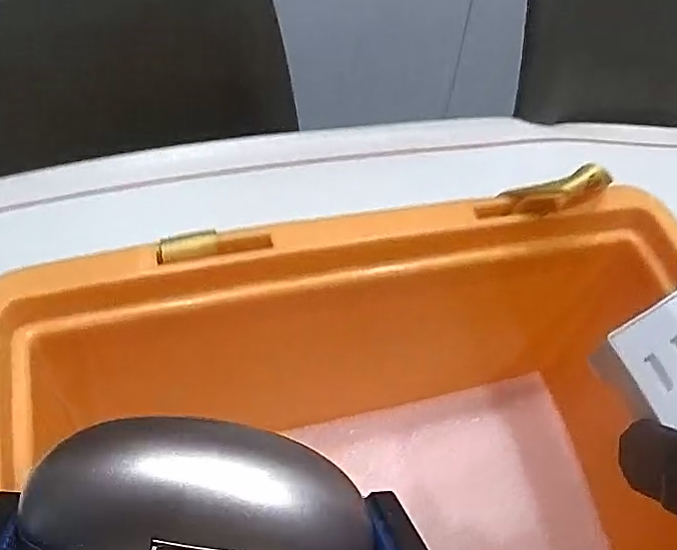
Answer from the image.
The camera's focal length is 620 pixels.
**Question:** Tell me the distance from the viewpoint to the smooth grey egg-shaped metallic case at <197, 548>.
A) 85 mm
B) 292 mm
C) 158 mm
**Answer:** A

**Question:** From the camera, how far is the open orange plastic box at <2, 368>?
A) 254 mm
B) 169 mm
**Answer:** B

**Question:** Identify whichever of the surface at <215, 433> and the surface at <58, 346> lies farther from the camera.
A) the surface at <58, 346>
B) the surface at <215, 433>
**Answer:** A

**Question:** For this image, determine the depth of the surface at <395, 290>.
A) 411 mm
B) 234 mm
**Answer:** B

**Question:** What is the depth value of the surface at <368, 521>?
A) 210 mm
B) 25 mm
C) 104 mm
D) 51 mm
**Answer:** C

